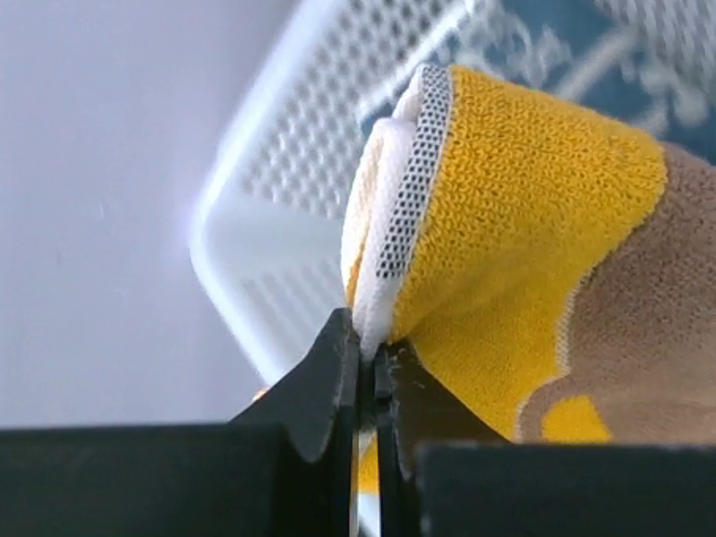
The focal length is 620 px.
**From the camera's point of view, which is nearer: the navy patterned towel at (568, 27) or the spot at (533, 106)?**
the spot at (533, 106)

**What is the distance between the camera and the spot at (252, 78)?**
approx. 0.362 metres

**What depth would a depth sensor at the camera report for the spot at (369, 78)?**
approx. 0.330 metres

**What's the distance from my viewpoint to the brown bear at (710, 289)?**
approx. 0.139 metres

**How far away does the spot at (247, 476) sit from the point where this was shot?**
approx. 0.034 metres

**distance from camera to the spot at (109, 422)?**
approx. 0.328 metres

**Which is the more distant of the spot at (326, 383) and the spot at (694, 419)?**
the spot at (694, 419)

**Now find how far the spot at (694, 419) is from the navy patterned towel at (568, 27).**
approx. 0.199 metres

